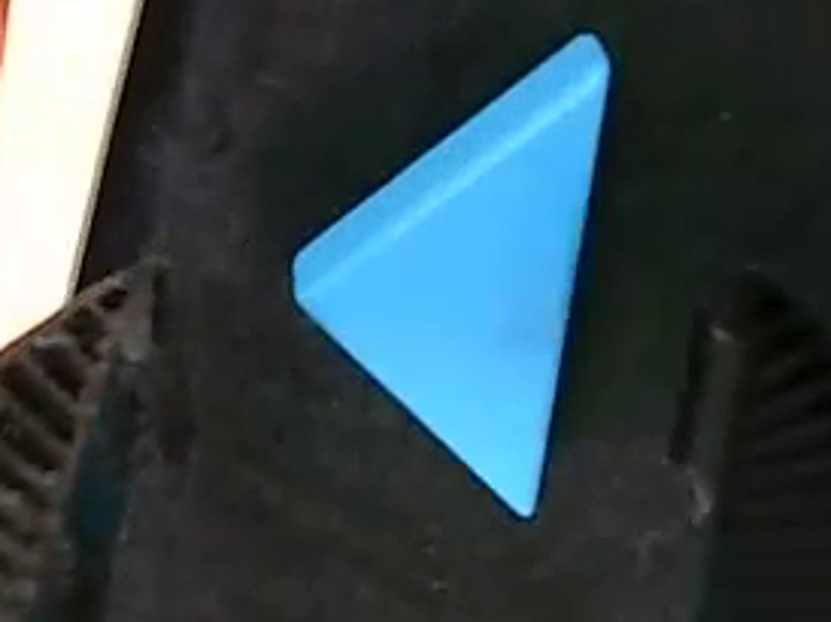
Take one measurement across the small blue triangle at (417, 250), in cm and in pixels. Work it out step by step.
Real size ~ 2.4 cm
Endpoints: (318, 233), (575, 278)
Apparent size = sqrt((575 - 318)**2 + (278 - 233)**2) = 261 px
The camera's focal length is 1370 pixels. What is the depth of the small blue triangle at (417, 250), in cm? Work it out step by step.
Distance = focal length * real size / apparent size = 1370 * 2.4 / 261 = 12.6 cm
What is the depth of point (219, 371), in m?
0.138
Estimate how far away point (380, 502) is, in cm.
14.4
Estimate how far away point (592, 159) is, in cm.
12.1
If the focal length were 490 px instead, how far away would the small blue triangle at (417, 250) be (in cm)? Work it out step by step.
Distance = focal length * real size / apparent size = 490 * 2.4 / 261 = 4.5 cm
